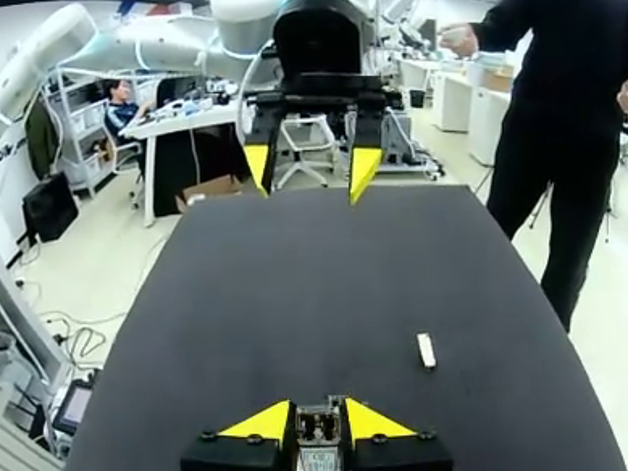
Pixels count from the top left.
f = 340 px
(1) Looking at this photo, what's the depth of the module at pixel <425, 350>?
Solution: About 0.38 m
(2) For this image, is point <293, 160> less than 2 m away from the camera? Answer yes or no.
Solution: No
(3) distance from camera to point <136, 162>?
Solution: About 2.76 m
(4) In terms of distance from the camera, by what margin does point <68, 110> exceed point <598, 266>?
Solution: About 1.18 m
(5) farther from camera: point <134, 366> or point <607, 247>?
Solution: Point <607, 247>
